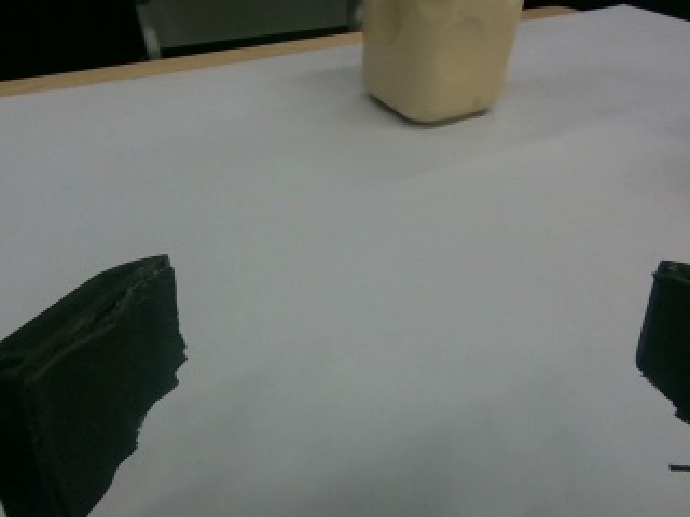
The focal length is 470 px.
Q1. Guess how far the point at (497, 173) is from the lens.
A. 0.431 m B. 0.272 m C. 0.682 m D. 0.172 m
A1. B

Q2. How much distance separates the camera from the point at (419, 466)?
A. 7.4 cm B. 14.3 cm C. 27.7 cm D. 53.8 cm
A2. B

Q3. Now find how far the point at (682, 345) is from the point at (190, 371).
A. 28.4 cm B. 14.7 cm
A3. B

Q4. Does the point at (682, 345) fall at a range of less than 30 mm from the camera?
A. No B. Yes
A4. A

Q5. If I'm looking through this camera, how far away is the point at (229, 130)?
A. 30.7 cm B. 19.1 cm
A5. A

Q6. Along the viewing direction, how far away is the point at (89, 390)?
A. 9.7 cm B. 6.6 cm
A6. B

